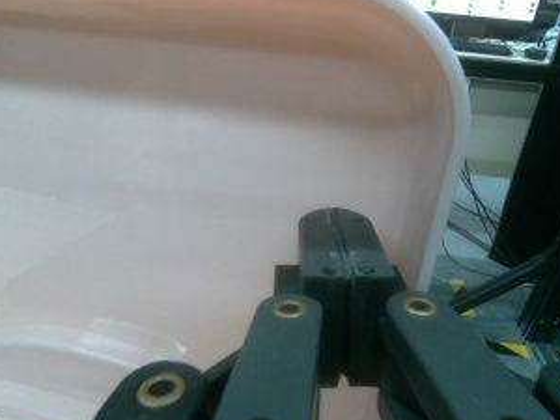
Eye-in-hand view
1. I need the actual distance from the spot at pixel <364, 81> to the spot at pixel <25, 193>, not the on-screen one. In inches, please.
~6.2 inches.
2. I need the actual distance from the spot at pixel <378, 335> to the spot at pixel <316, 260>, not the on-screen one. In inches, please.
~0.8 inches.
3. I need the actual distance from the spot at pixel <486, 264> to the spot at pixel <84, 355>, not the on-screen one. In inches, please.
~61.3 inches.
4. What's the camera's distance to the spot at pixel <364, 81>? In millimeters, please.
~124 millimeters.
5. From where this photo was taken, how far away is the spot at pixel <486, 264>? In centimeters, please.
~148.3 centimeters.
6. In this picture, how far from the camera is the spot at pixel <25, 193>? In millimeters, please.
~187 millimeters.
